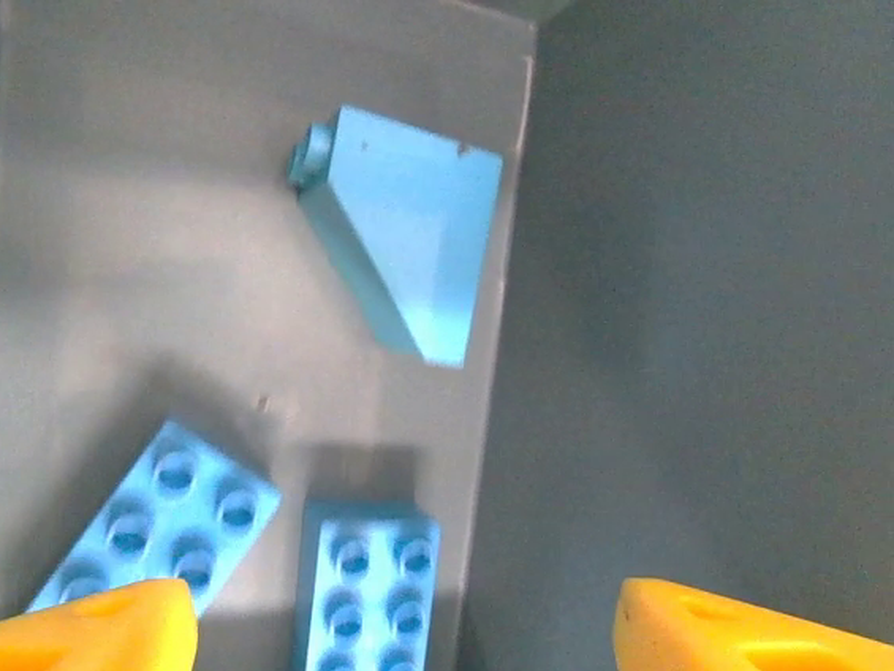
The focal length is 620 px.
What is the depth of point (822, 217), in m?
0.093
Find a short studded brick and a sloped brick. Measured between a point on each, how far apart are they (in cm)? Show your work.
Short studded brick: pixel (163, 530), depth ≈ 13.5 cm
Sloped brick: pixel (412, 238), depth ≈ 13.4 cm
Offset across the image ≈ 8.4 cm
Depth offset = 13.5 - 13.4 = 0.1 cm
Total distance = sqrt(offset across the image^2 + depth offset^2) = sqrt(8.4^2 + 0.1^2) = 8.4 cm
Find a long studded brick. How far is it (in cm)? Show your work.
Position in the image: (366, 625)
Opposite edges: (298, 626), (428, 636)
Apparent size = sqrt((428 - 298)^2 + (636 - 626)^2) = 130 px
Physical size ≈ 3.3 cm
Distance from the camera = focal length * physical size / apparent size = 620 * 3.3 / 130 = 15.7 cm
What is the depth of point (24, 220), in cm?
13.6
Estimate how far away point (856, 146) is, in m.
0.089
